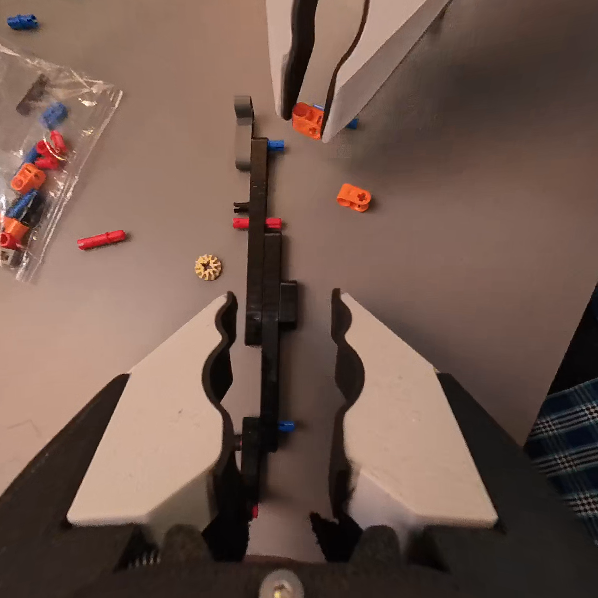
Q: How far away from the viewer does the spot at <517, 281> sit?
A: 182 mm.
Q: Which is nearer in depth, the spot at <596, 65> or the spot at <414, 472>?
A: The spot at <414, 472>.
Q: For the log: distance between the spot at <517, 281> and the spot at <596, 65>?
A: 119 mm.
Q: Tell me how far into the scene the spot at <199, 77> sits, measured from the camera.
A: 207 mm.
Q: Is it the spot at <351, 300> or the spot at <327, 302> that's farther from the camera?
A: The spot at <327, 302>.
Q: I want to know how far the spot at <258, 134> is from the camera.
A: 200 mm.
